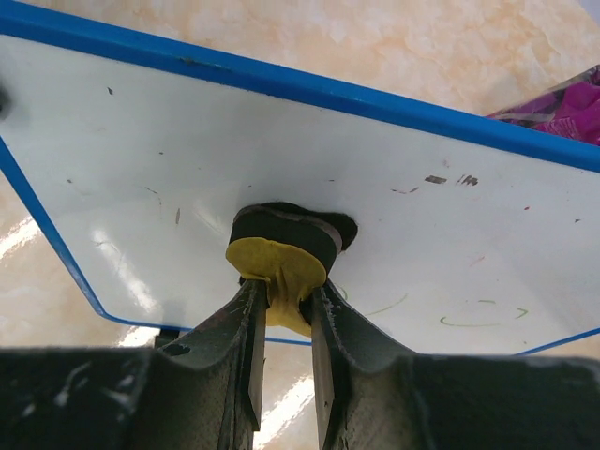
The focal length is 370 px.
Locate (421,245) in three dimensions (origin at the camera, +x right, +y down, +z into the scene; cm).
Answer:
(4.6, 0.6, 13.9)

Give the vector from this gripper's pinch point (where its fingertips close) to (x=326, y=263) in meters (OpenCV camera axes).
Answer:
(0.012, -0.009, -0.032)

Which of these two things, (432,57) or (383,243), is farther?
(432,57)

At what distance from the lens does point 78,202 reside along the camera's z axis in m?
0.129

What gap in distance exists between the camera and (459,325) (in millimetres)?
209

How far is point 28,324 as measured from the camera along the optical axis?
0.249m

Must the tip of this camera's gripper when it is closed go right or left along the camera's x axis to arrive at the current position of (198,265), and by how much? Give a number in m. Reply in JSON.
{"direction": "left", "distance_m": 0.042}

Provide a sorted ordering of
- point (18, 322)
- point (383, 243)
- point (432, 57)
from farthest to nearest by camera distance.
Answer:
point (432, 57) → point (18, 322) → point (383, 243)

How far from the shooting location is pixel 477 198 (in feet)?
0.376

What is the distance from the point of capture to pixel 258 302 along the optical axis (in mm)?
117

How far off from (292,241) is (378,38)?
0.957ft

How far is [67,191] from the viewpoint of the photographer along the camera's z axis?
12.4 cm

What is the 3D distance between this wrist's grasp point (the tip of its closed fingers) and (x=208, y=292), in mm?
62

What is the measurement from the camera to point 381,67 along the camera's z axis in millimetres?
331

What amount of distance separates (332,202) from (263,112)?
40mm

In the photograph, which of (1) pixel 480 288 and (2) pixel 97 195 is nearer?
(2) pixel 97 195

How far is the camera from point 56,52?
80 millimetres

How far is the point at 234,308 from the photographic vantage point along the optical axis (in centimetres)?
10.3

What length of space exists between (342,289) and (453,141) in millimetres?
97

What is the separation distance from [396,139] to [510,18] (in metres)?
0.382

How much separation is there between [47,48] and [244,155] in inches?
1.98

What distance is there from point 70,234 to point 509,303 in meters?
0.199

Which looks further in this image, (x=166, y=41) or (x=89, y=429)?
(x=166, y=41)

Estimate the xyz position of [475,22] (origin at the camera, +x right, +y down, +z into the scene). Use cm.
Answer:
(17.4, -20.3, 35.9)

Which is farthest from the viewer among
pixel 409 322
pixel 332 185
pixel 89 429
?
pixel 409 322

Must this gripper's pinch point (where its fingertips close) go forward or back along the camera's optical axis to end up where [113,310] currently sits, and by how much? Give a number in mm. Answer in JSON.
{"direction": "forward", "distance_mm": 74}

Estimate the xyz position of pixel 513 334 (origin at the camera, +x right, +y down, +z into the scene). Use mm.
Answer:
(122, 60, 207)
